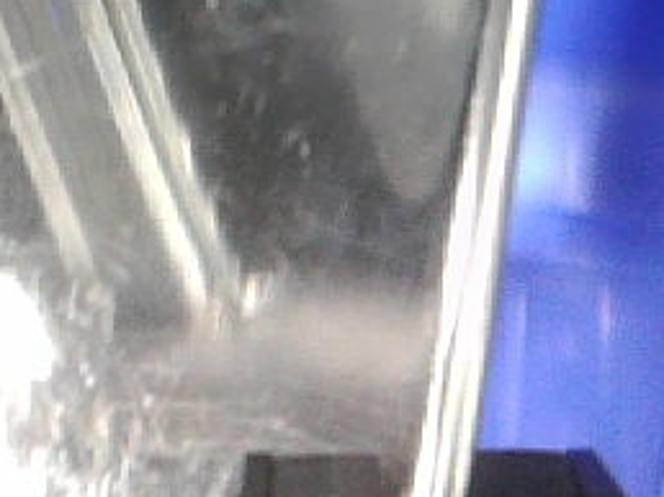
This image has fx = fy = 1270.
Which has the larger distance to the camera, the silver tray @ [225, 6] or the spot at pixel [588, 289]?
spot at pixel [588, 289]

